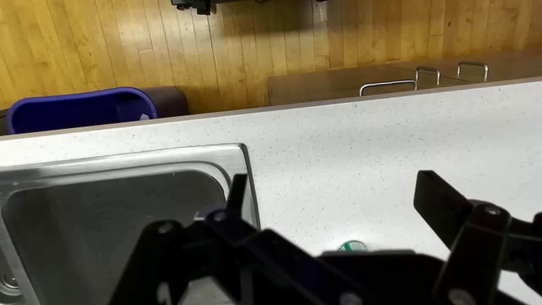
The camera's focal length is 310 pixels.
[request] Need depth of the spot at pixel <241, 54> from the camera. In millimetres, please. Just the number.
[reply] 1246
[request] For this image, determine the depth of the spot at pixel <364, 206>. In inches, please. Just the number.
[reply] 19.9
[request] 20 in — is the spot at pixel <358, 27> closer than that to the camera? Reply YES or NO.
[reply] NO.
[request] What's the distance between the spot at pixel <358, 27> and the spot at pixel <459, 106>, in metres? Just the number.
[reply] 0.877
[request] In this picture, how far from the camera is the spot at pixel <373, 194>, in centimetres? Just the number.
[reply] 50.0
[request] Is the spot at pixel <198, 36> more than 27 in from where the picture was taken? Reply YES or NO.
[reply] YES.
